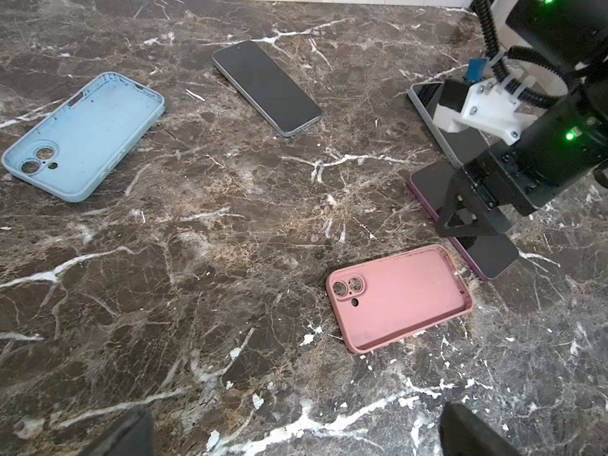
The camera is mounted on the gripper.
Question: Assuming x increases rightward, does the purple phone at column 488, row 252 have a smaller x-coordinate than the image's centre pixel?
Answer: No.

Question: To grab the pink phone case at column 397, row 295, should the gripper move toward the right or left side of the image?
Answer: Right.

Question: Viewing this image upside down (turned, not mirrored), which side of the purple phone at column 488, row 252 is the dark phone at column 262, row 81 on, right or left?
Answer: Right.

